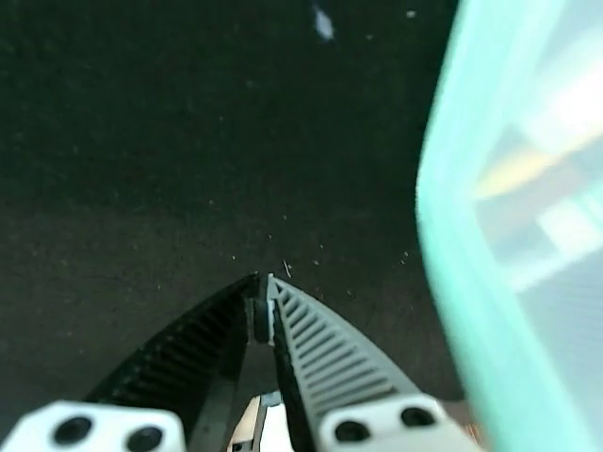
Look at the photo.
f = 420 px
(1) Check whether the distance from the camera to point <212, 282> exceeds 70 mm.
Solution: yes
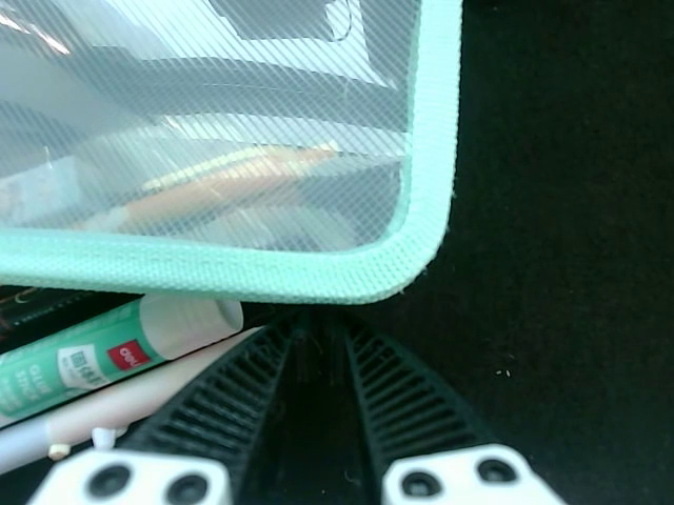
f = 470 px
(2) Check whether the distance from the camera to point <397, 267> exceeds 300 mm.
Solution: no
